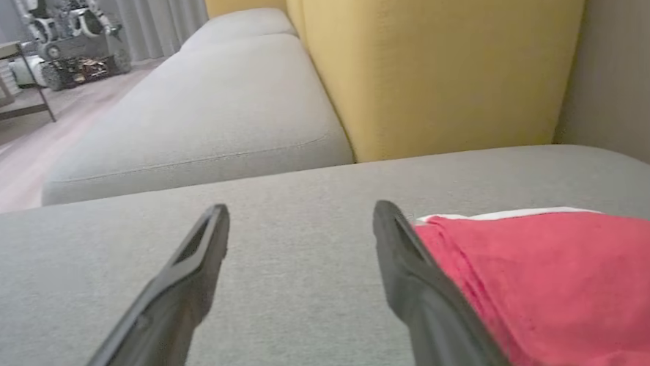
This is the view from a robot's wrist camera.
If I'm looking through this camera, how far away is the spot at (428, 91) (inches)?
20.6 inches.
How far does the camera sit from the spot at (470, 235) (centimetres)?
22.7 centimetres.
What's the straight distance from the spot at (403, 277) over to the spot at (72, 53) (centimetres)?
359.9 centimetres.
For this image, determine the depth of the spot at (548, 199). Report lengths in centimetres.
34.3 centimetres.
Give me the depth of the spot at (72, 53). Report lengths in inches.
109.9 inches.
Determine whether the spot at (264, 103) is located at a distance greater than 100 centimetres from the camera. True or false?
False.
